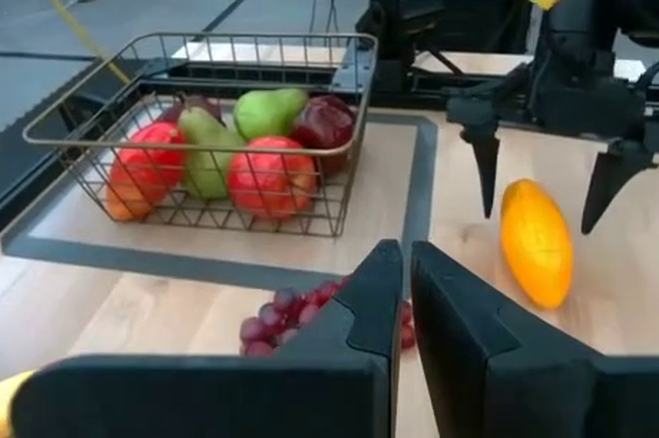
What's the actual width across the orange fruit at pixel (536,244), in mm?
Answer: Around 53 millimeters.
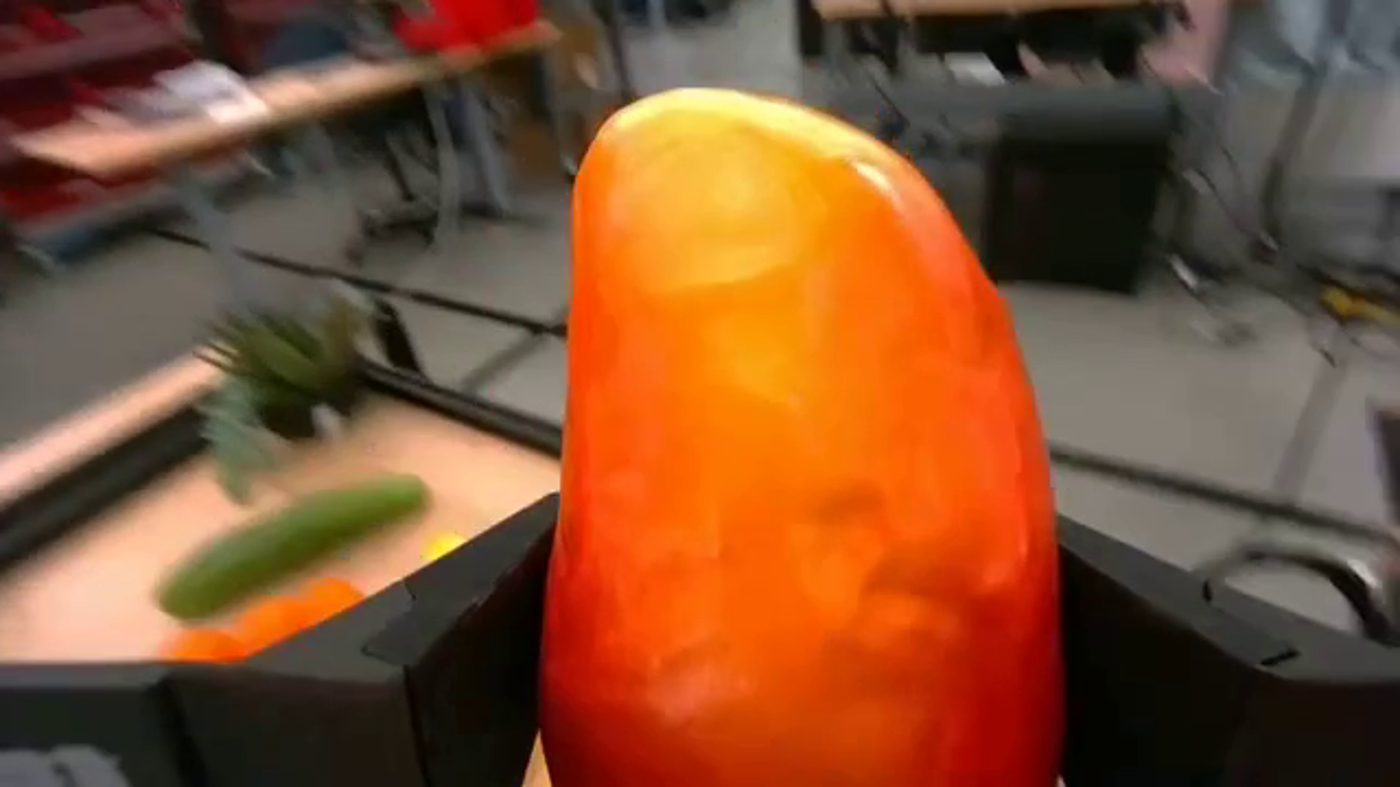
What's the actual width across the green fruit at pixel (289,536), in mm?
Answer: Around 38 millimeters.
